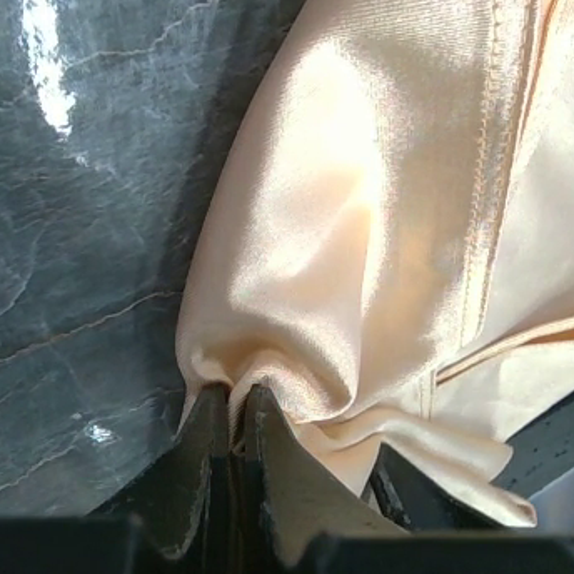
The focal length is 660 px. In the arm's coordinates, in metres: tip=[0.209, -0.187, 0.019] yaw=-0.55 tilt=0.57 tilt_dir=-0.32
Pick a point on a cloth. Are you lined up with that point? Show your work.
Cloth: at (461, 216)
Where the gripper would land: (209, 363)
Offset right in the image ~ 0.061 m
Offset up in the image ~ 0.029 m
Image right, in the arm's axes = (cos(yaw), sin(yaw)) = (cos(-0.55), sin(-0.55)) = (0.853, -0.523)
Image up, in the arm's axes = (-sin(yaw), cos(yaw)) = (0.523, 0.853)
Move = offset right * image right + offset up * image up = 0.061 * (0.853, -0.523) + 0.029 * (0.523, 0.853) = (0.067, -0.007) m
Goal = tip + move = (0.209, -0.187) + (0.067, -0.007) = (0.276, -0.194) m
Length of the move = sqrt(0.067**2 + (-0.007)**2) = 0.067 m
Lined up (within 0.02 m)? 0.067 >= 0.02, so no
